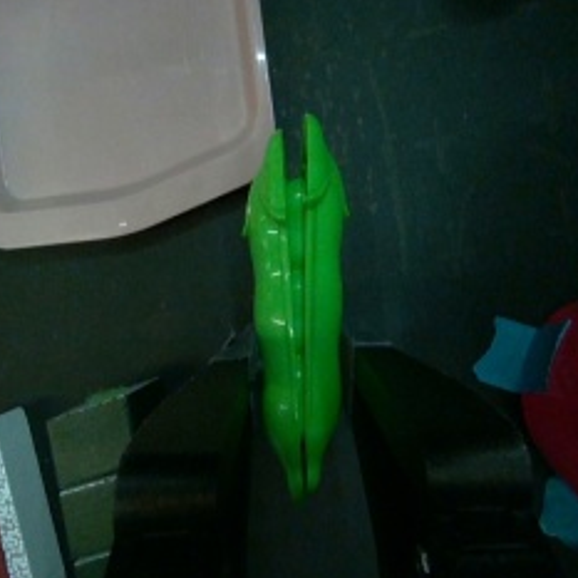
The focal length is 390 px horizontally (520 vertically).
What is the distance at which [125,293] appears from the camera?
0.573 ft

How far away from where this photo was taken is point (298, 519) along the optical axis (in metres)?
0.17

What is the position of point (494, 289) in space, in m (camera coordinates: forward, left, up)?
(0.168, -0.088, 0.000)

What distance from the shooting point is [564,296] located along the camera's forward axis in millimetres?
166

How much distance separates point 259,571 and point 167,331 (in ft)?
0.30

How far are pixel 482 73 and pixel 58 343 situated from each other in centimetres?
21.0

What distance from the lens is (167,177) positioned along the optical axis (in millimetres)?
168

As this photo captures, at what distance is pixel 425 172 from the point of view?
17.1 cm

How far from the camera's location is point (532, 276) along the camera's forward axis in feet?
0.55

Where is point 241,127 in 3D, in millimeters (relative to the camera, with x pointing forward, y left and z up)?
(172, 21, 54)

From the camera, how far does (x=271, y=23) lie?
0.571 ft

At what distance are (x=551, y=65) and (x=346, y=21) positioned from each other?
9.0 cm

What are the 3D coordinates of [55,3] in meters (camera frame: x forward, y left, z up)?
(0.176, 0.108, 0.099)

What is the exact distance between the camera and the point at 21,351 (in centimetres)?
17.6

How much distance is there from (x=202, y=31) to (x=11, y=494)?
0.17 meters

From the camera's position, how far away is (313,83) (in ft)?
0.57

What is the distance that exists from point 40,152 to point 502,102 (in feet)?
0.68

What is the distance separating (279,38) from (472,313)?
0.12 m
